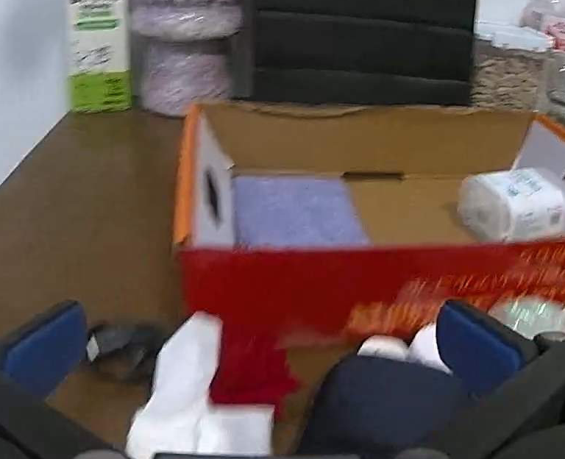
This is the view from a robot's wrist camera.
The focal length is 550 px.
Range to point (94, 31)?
590 mm
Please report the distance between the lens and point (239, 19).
600 mm
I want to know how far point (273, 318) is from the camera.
290 mm
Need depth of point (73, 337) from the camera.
135 mm
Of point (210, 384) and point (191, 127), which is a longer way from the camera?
Point (191, 127)
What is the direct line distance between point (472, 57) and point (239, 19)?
279 mm
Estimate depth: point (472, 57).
600 mm
